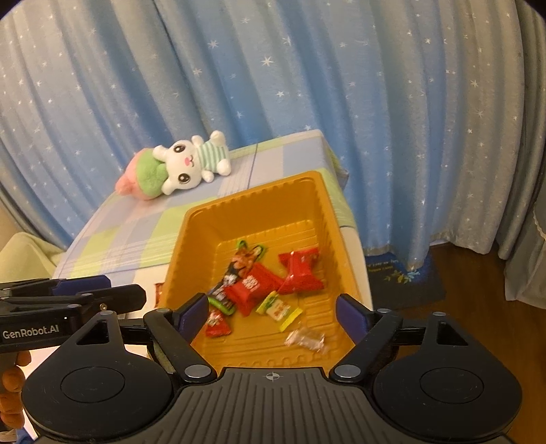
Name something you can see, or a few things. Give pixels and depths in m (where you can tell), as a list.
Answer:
- clear wrapper [304,338]
- tray [328,219]: 0.280 m

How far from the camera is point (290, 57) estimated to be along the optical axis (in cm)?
54.6

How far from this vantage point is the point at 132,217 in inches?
24.45

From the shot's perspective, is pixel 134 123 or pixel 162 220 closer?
pixel 162 220

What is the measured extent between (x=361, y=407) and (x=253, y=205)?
0.351m

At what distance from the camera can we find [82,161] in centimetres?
82.4

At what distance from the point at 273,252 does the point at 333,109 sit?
1.879ft

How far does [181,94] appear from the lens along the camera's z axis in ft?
2.074

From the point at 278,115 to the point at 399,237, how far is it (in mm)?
711

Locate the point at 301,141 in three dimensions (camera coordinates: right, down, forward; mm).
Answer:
(77, -239, 616)

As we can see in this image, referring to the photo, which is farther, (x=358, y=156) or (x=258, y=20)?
(x=358, y=156)

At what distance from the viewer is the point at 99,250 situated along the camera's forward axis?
0.564 m

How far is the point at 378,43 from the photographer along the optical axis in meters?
0.532

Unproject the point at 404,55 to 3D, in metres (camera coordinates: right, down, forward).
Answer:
(0.355, -0.483, 0.486)

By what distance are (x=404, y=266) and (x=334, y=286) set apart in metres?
0.992

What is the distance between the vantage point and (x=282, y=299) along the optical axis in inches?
11.88

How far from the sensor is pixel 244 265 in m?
0.336

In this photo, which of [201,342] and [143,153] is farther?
[143,153]
